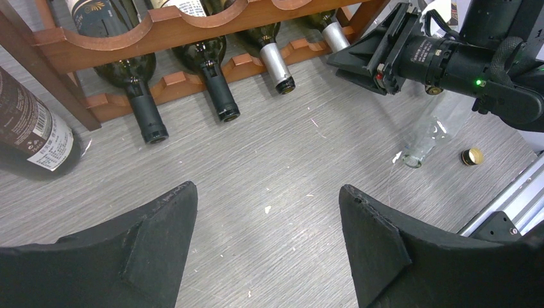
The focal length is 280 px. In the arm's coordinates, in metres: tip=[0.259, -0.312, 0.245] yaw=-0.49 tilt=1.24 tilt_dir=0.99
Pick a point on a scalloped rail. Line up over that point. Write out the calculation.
Scalloped rail: at (180, 83)
Where the gripper would land: (226, 229)
Error right in the image ≈ -0.073 m
Error up in the image ≈ 0.177 m
Image right, in the arm's axes = (cos(yaw), sin(yaw)) = (cos(-0.49), sin(-0.49)) = (0.882, -0.471)
Image up, in the arm's axes = (-sin(yaw), cos(yaw)) = (0.471, 0.882)
Move = error right * image right + error up * image up = -0.073 * (0.882, -0.471) + 0.177 * (0.471, 0.882) = (0.019, 0.190) m
Goal = tip + move = (0.259, -0.312) + (0.019, 0.190) = (0.278, -0.122) m
Length of the move = sqrt(0.019^2 + 0.190^2) = 0.191 m
Lined up to begin with (within 0.02 m)? 0.191 >= 0.02, so no
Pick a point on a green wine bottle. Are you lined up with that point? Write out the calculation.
Green wine bottle: at (257, 36)
Where the gripper would land: (226, 229)
Error right in the image ≈ 0.024 m
Error up in the image ≈ 0.260 m
Image right, in the arm's axes = (cos(yaw), sin(yaw)) = (cos(-0.49), sin(-0.49)) = (0.882, -0.471)
Image up, in the arm's axes = (-sin(yaw), cos(yaw)) = (0.471, 0.882)
Move = error right * image right + error up * image up = 0.024 * (0.882, -0.471) + 0.260 * (0.471, 0.882) = (0.144, 0.218) m
Goal = tip + move = (0.259, -0.312) + (0.144, 0.218) = (0.403, -0.094) m
Length of the move = sqrt(0.144^2 + 0.218^2) = 0.261 m
Lined up (within 0.02 m)? 0.261 >= 0.02, so no
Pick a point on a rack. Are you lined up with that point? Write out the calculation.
Rack: at (53, 51)
Where the gripper would land: (226, 229)
Error right in the image ≈ -0.163 m
Error up in the image ≈ 0.125 m
Image right, in the arm's axes = (cos(yaw), sin(yaw)) = (cos(-0.49), sin(-0.49)) = (0.882, -0.471)
Image up, in the arm's axes = (-sin(yaw), cos(yaw)) = (0.471, 0.882)
Move = error right * image right + error up * image up = -0.163 * (0.882, -0.471) + 0.125 * (0.471, 0.882) = (-0.085, 0.187) m
Goal = tip + move = (0.259, -0.312) + (-0.085, 0.187) = (0.174, -0.125) m
Length of the move = sqrt((-0.085)^2 + 0.187^2) = 0.205 m
Lined up (within 0.02 m)? 0.205 >= 0.02, so no
